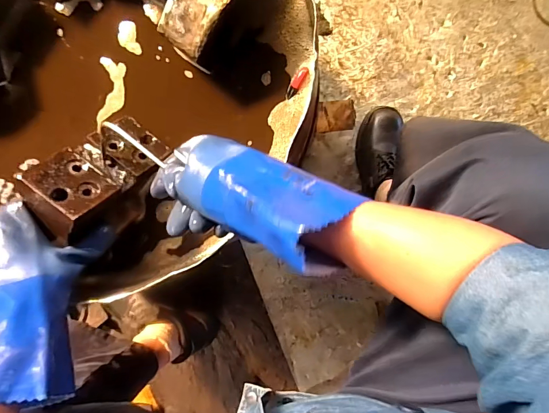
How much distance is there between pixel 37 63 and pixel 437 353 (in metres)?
0.563

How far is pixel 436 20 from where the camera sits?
0.718 m

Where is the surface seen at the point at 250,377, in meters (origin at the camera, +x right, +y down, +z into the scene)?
(-0.047, 0.361, 0.786)

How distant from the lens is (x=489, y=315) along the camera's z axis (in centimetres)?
22.0

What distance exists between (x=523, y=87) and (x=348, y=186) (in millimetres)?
412

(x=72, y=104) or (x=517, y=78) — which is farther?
(x=517, y=78)

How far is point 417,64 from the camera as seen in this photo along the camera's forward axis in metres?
0.722

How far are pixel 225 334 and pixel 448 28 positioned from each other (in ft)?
2.567

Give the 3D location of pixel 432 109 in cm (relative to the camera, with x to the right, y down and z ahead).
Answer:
(32.5, -19.8, 72.3)

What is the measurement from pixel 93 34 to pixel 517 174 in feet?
1.634

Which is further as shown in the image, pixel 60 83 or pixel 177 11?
pixel 60 83

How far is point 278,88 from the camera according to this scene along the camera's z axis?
0.468 m

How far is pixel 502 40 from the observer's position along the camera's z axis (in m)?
0.706

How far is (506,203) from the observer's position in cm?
26.6

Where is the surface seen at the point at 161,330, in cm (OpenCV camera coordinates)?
(-19.5, 21.9, 67.3)

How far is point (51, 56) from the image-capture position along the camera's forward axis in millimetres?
483

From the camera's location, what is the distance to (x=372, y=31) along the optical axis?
2.364 feet

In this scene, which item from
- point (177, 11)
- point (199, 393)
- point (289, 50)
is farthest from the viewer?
point (199, 393)

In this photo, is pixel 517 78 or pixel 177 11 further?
pixel 517 78

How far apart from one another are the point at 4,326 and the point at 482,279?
1.285 feet

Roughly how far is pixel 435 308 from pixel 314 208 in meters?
0.112

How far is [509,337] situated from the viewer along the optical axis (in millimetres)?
210

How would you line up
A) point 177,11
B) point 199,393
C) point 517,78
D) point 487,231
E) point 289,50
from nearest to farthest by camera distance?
point 487,231 < point 177,11 < point 289,50 < point 517,78 < point 199,393
